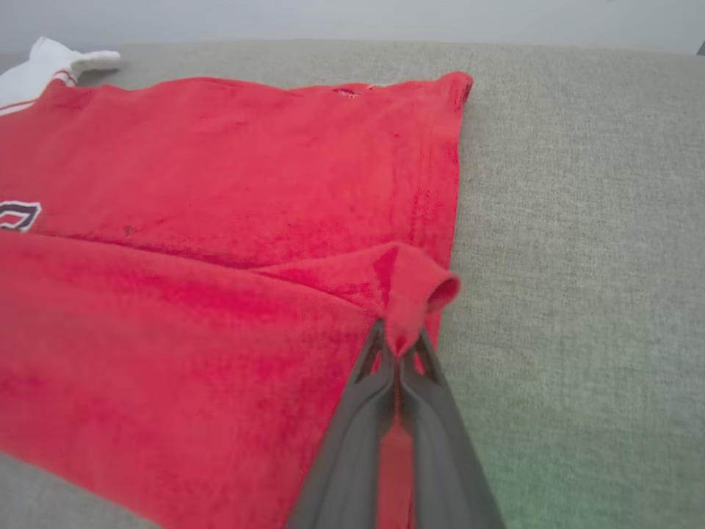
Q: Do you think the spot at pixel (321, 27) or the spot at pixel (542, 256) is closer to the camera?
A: spot at pixel (542, 256)
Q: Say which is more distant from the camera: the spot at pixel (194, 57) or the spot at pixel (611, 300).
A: spot at pixel (194, 57)
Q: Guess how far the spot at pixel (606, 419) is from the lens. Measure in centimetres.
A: 11.7
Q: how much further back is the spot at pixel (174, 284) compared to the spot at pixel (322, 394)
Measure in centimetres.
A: 3.0
